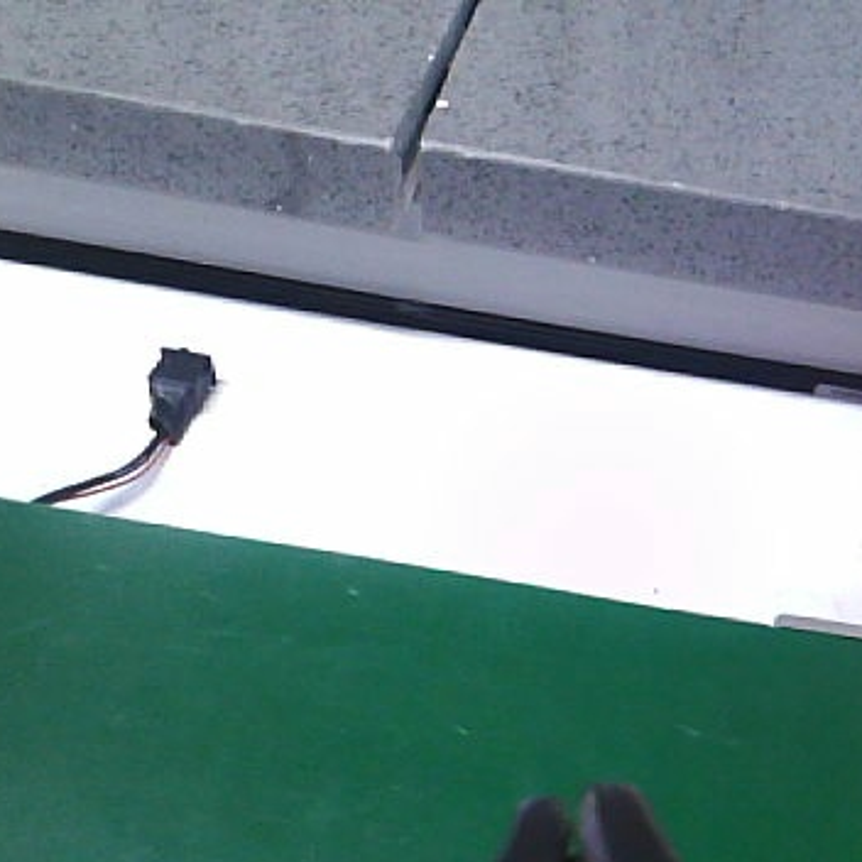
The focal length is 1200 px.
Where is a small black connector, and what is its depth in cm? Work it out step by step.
Location: (179, 378)
Opposite edges: (157, 429), (195, 353)
Size in the image = sqrt((195 - 157)^2 + (429 - 353)^2) = 85 px
True size: about 3.5 cm
Depth = focal length * true size / size in the image = 1200 * 3.5 / 85 = 49.4 cm
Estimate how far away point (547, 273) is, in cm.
49.5
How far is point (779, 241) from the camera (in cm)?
44.7
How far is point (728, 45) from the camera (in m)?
0.503
